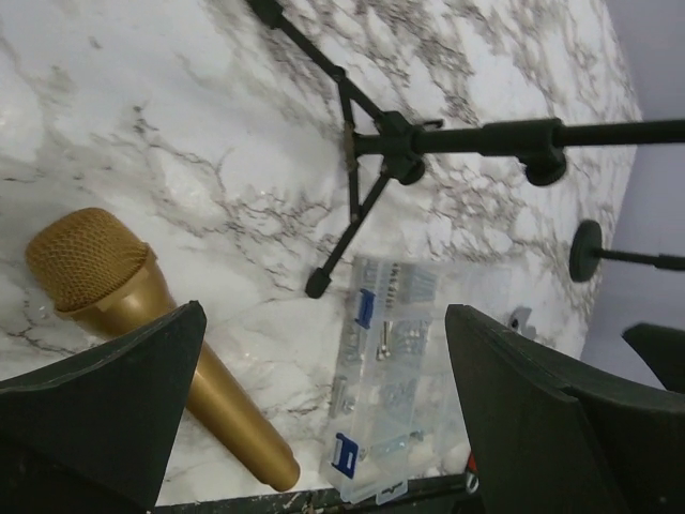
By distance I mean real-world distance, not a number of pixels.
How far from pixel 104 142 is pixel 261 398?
0.194 metres

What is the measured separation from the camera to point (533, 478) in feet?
0.273

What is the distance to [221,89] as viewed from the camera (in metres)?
0.247

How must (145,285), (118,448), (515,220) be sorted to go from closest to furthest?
(118,448)
(145,285)
(515,220)

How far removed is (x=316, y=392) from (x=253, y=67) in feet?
0.794

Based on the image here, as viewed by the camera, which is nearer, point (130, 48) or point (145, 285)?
point (145, 285)

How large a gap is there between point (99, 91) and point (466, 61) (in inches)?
13.07

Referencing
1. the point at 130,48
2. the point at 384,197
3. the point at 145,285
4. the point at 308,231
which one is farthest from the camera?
the point at 384,197

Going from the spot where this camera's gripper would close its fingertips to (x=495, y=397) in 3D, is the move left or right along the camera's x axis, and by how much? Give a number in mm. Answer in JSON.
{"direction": "right", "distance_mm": 43}

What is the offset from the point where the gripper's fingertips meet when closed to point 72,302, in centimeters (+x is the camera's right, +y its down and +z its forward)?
(-11.3, -0.1, 3.2)

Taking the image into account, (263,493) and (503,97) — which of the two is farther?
(503,97)

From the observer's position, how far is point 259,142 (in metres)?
0.269

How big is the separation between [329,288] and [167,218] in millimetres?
136

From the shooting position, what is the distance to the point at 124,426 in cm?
9.3

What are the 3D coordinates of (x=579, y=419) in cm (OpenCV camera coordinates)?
(3.8, 2.5, 6.7)

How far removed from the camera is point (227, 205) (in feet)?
0.858

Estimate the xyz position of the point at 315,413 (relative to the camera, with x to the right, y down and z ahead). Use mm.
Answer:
(-25, 124, 342)

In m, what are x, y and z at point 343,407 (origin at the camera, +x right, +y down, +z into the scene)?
(-0.002, 0.124, 0.357)

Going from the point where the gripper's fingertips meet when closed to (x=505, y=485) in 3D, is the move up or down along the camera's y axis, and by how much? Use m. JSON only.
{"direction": "down", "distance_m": 0.034}

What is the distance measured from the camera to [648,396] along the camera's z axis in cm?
6.7

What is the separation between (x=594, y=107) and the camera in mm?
656

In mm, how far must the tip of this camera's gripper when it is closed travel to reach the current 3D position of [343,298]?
194

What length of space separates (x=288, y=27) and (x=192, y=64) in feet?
0.204

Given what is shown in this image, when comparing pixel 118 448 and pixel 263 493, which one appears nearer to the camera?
pixel 118 448

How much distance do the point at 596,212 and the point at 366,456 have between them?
2.011 ft

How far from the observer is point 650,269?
80.1 centimetres

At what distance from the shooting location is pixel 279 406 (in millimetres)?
316
